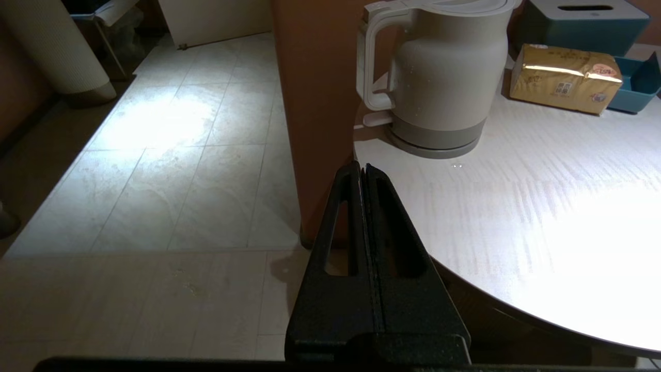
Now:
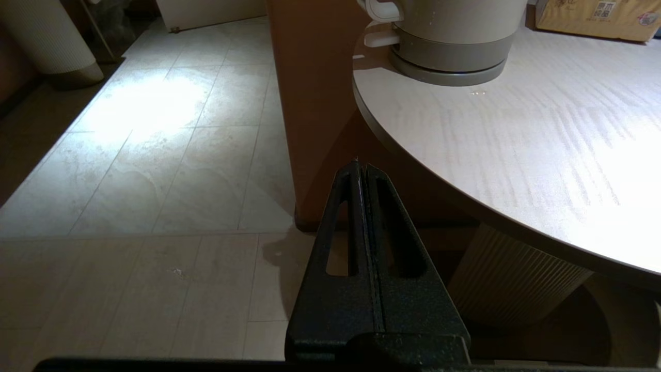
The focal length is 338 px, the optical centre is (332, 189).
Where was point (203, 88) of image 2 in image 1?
[211, 106]
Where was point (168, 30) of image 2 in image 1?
[176, 46]
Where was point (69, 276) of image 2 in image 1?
[92, 291]
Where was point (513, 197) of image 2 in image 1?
[475, 265]
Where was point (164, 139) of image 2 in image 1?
[176, 158]
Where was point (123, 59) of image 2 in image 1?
[134, 76]
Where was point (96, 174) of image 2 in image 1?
[113, 193]
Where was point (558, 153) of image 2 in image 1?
[514, 225]
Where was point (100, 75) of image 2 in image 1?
[113, 93]
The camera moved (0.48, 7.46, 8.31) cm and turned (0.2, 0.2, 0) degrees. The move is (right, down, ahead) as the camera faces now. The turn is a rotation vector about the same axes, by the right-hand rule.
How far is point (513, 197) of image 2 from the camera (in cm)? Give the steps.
Same point in image 1: (475, 265)
Lens distortion: small
With the camera's turn undone = (475, 265) rotated by (-0.2, -0.2, 0) degrees = (474, 266)
Shift in y = 266 - 197 = 69 px
Pixels from centre = 266 - 189 = 77 px
Depth = (focal length × move down - pixels from centre × move ahead) / shift = (338 × 7.46 - 77 × 8.31) / 69 = (2521.48 - 639.87) / 69 = 1881.61 / 69 = 27.3 cm
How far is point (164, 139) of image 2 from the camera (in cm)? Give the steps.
Same point in image 1: (176, 158)
Lens distortion: small
With the camera's turn undone = (176, 158) rotated by (-0.2, -0.2, 0) degrees = (175, 159)
Shift in y = 159 - 139 = 20 px
Pixels from centre = 159 - 189 = -30 px
Depth = (focal length × move down - pixels from centre × move ahead) / shift = (338 × 7.46 - (-30) × 8.31) / 20 = (2521.48 - (-249.3)) / 20 = 2770.78 / 20 = 138.5 cm
